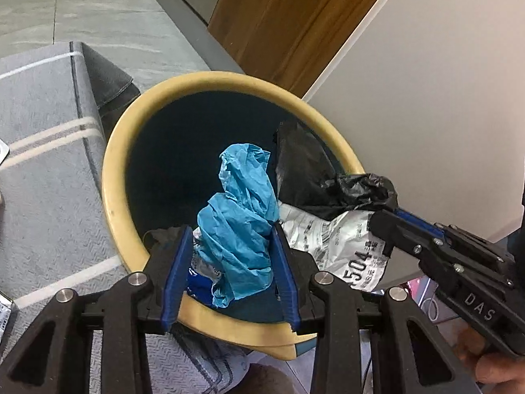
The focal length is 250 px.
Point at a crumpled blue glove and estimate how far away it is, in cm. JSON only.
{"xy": [239, 223], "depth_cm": 10.4}
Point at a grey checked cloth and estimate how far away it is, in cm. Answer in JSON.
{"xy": [45, 191], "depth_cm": 14.9}
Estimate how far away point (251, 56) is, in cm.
52.8
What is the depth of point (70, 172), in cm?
16.4
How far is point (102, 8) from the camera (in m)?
0.692
